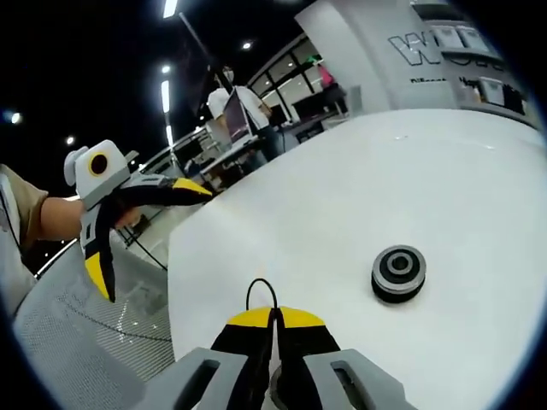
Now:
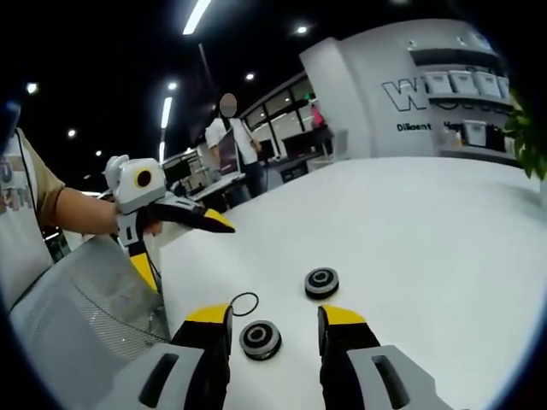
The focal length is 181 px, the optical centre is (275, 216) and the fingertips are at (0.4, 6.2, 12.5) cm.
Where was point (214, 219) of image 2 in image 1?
[185, 189]
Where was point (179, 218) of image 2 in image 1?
[151, 198]
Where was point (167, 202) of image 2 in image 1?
[133, 183]
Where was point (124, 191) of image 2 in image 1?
[81, 184]
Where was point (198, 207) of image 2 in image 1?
[167, 179]
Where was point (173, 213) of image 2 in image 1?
[143, 194]
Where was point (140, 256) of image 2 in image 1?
[93, 257]
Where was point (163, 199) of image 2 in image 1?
[128, 181]
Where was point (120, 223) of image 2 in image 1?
[83, 221]
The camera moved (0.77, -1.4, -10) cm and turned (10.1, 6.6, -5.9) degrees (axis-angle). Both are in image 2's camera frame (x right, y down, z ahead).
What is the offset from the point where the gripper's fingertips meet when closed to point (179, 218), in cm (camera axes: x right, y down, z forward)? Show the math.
Match in image 1: (151, 198)
Lens distortion: too large to triangulate
Depth: about 23.2 cm
Right of the camera: about -13.6 cm
Down from the camera: about 0.2 cm
Offset = (right, down, depth) - fingertips = (-13.6, 0.2, 23.2) - (0.4, 6.2, 12.5) = (-14.0, -6.0, 10.7) cm
If I closed now, would that point be between the fingertips? no
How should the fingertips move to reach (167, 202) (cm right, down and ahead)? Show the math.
Match in image 1: (133, 183)
Lens distortion: too large to triangulate
Depth: about 23.0 cm
Right of the camera: about -15.7 cm
Down from the camera: about -2.2 cm
Offset = (right, down, depth) - fingertips = (-15.7, -2.2, 23.0) - (0.4, 6.2, 12.5) = (-16.1, -8.4, 10.5) cm
If I closed now, would that point be between the fingertips? no
